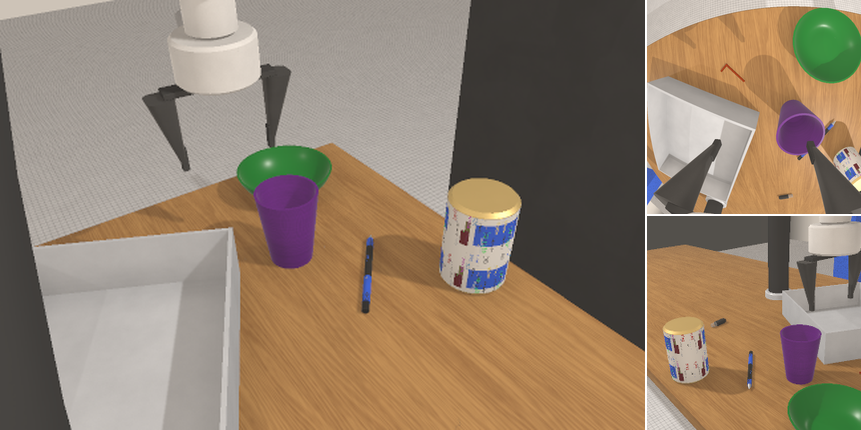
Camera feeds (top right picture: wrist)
The distance between the lens and the hex key seen at (x=732, y=71) is 246 millimeters.
Of the plug seen at (x=785, y=196) and the bowl seen at (x=827, y=45), the one in front from the camera's view is the bowl.
Of the bin seen at (x=698, y=131) and the cup seen at (x=798, y=128), the camera is closer to the cup.
Compared with the can seen at (x=853, y=167), pixel (x=773, y=171) is farther from the lens by 122 millimeters.
Along the camera's viewing axis, pixel (x=845, y=53) is 195 millimeters out.
Subtracting the depth of pixel (x=829, y=98) from that of pixel (x=681, y=150) gives 109 millimeters.
Pixel (x=839, y=117) sits 252 millimeters from the camera.
From the camera's viewpoint, the closer of pixel (x=726, y=127) and pixel (x=649, y=23) is pixel (x=726, y=127).
